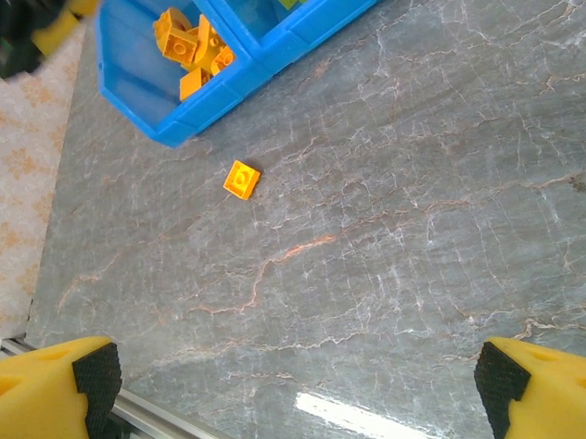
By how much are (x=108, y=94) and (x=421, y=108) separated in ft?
0.994

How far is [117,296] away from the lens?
48.3cm

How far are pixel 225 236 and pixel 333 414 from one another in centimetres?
19.9

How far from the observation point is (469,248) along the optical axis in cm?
25.3

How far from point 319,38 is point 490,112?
16.3cm

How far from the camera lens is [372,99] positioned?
316 mm

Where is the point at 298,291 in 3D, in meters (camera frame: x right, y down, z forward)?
(0.005, 0.064, 0.326)

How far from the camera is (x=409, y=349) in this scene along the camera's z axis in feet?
0.868

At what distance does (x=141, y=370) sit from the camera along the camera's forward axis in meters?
0.430

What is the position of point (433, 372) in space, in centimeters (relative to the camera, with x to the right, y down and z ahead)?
(9.9, 10.8, 25.3)

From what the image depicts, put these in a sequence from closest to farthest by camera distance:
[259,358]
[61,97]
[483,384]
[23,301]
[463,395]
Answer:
[483,384]
[463,395]
[259,358]
[23,301]
[61,97]

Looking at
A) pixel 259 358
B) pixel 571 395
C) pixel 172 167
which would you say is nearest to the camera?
pixel 571 395

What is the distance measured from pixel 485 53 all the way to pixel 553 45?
4.2 cm

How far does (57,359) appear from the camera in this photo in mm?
77

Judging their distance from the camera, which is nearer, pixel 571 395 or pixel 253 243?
pixel 571 395

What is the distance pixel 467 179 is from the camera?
26.1 centimetres

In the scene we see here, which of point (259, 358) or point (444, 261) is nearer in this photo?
point (444, 261)

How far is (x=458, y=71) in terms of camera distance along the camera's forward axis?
10.92 inches

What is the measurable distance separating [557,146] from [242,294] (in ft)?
0.936

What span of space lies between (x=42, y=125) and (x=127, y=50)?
1.361 ft

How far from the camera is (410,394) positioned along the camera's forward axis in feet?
0.850

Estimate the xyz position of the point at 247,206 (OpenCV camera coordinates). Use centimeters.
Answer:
(-4.8, -1.3, 37.7)
